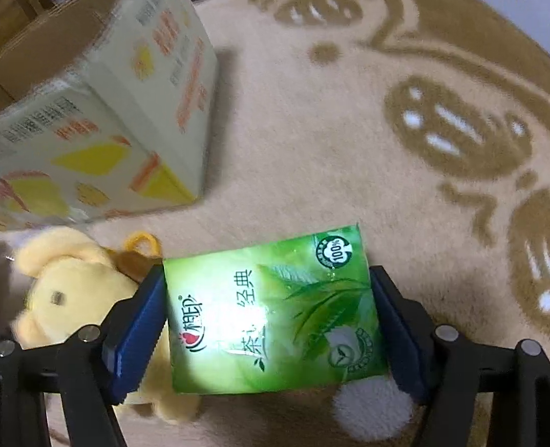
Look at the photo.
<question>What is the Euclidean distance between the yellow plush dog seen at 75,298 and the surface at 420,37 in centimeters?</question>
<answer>Approx. 30.7 cm</answer>
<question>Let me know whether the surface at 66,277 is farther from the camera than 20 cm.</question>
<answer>No</answer>
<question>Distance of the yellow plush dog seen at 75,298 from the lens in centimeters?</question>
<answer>Approx. 11.7 cm</answer>
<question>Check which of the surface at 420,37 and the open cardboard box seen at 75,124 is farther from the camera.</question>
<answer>The surface at 420,37</answer>
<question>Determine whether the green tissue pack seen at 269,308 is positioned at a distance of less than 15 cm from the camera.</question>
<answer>Yes</answer>
